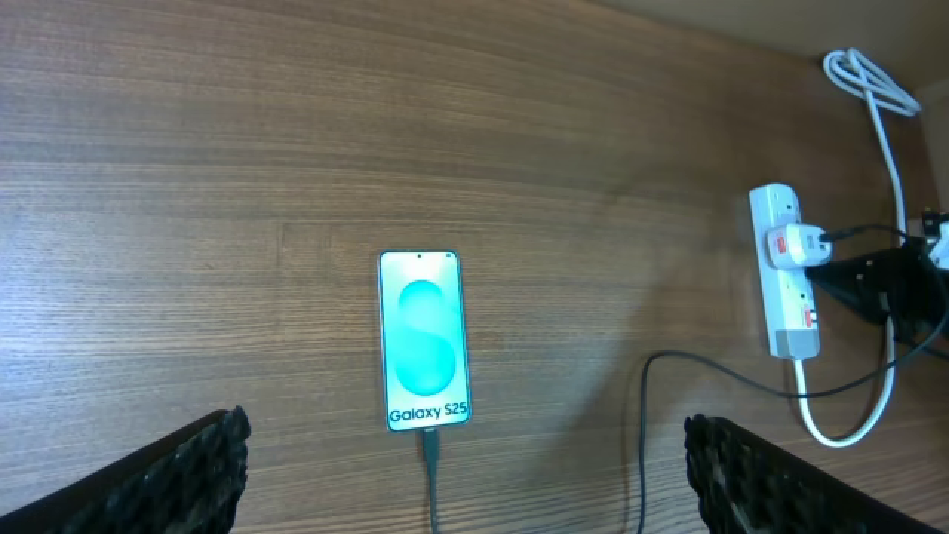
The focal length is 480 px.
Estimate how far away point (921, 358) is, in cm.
65.2
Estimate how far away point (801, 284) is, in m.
0.550
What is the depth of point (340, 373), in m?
0.373
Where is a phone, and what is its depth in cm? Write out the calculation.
Pixel: (420, 273)
Opposite edges: (416, 250), (429, 426)
Span in the image = √((429 - 416)² + (426 - 250)²) = 176 px
Actual span ≈ 14.4 cm
Distance = focal length × actual span / span in the image = 480 × 14.4 / 176 = 39.3 cm
